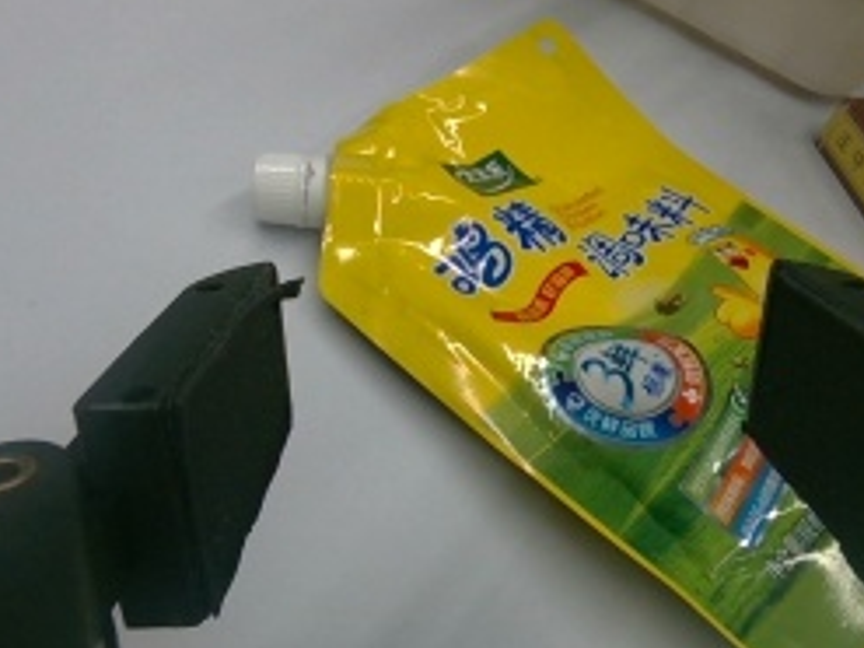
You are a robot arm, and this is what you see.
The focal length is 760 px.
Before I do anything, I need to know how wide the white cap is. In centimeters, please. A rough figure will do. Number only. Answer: 2
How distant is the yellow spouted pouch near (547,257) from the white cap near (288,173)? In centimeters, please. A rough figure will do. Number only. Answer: 8
